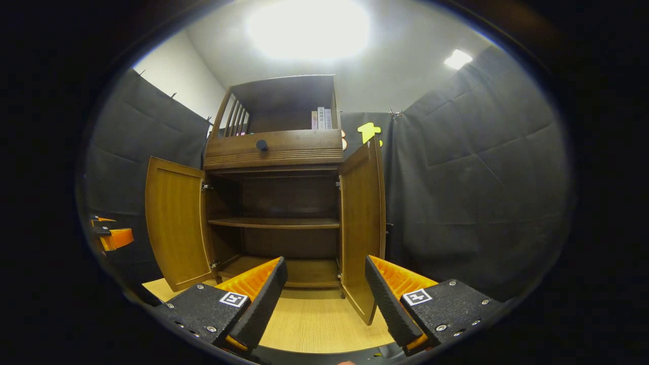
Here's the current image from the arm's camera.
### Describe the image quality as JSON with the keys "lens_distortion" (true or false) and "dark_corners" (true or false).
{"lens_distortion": true, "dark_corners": true}

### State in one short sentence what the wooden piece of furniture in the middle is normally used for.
It is normally used for storing things.

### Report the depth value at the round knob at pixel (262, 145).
391 millimetres

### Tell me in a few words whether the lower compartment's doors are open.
Yes, both are open.

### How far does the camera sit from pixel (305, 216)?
613 millimetres

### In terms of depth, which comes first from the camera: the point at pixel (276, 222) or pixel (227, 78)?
the point at pixel (276, 222)

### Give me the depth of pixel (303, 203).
620 millimetres

